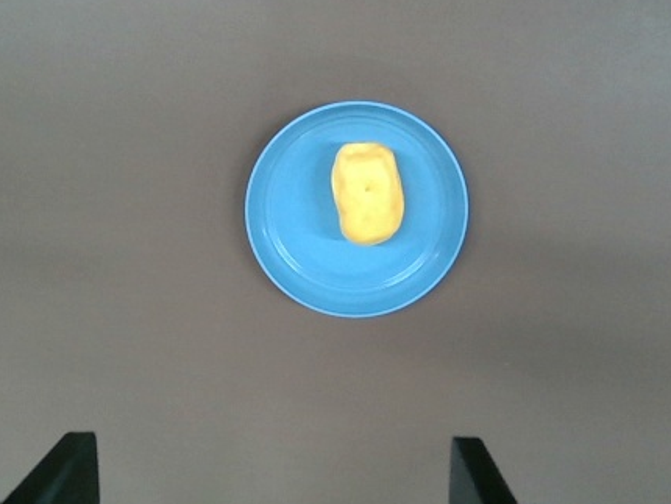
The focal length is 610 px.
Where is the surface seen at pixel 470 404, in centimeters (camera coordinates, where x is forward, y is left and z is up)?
(61.9, -13.6, -15.4)

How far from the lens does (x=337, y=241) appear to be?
563 mm

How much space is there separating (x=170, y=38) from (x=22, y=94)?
14.6 cm

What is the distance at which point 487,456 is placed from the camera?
0.135 m

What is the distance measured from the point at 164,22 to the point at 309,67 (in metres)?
0.131

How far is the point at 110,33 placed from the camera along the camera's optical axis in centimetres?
51.3

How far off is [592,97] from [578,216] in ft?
0.352

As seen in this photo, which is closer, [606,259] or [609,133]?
[609,133]

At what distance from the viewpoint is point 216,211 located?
561 mm

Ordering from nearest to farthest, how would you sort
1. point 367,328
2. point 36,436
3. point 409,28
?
point 409,28
point 367,328
point 36,436

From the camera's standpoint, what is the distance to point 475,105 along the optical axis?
531 millimetres

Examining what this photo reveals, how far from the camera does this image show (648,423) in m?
0.624

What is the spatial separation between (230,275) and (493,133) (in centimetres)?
27.7

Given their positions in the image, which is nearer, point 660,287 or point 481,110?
point 481,110

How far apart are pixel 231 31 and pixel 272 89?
60mm

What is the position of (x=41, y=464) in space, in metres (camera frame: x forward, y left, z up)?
(0.131, 0.064, -0.046)

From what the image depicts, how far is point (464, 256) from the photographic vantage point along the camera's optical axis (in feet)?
1.877

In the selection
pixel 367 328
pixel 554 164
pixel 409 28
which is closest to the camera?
pixel 409 28

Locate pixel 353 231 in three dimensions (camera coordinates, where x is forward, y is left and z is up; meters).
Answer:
(0.514, -0.015, 0.017)

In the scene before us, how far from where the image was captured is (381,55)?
0.519m

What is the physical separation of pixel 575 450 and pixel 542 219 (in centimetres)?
25.2

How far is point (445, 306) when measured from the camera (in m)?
0.588
